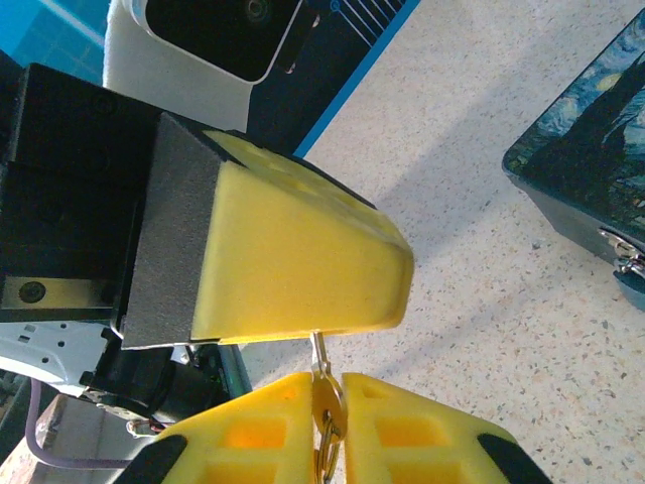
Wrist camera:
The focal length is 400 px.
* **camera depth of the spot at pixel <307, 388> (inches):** 3.2
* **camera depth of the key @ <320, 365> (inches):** 3.3
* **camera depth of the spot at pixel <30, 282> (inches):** 4.0
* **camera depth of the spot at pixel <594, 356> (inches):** 8.7
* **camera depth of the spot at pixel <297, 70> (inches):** 27.4
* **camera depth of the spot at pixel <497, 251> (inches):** 11.9
